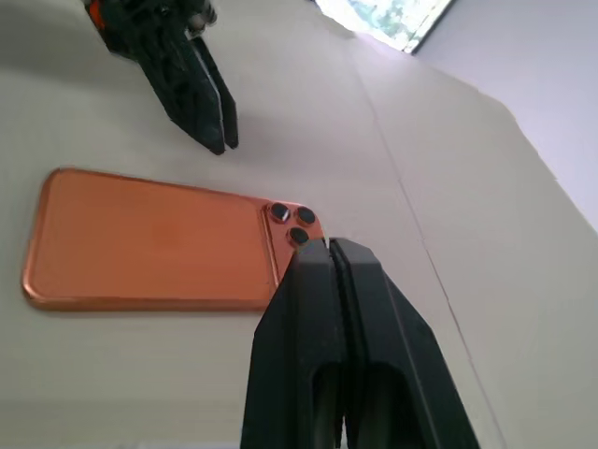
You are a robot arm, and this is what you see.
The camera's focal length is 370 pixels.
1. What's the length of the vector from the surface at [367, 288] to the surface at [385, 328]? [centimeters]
around 0.9 centimeters
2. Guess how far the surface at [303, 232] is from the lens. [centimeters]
around 23.8 centimeters
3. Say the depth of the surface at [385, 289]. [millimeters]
around 70 millimeters
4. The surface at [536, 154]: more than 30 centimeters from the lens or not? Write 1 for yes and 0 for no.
1
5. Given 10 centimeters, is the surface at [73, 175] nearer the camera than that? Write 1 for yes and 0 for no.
0
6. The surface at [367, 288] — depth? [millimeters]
around 70 millimeters
